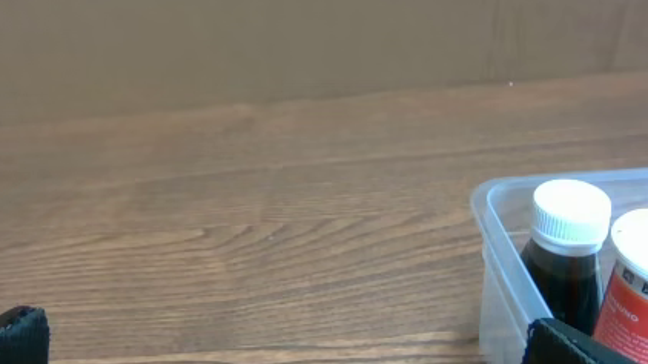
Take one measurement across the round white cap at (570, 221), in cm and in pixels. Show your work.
True size ≈ 3.3 cm
Edge pixels: (569, 255), (573, 180)
Apparent size = √((573 - 569)² + (255 - 180)²) = 75 px
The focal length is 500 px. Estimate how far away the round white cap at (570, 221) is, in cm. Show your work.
Depth = focal length × true size / apparent size = 500 × 3.3 / 75 = 22.0 cm
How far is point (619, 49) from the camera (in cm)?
58.7
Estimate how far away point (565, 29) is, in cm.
57.5
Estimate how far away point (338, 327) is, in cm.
30.7
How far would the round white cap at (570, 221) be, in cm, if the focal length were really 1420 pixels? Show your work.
Depth = focal length × true size / apparent size = 1420 × 3.3 / 75 = 62.5 cm
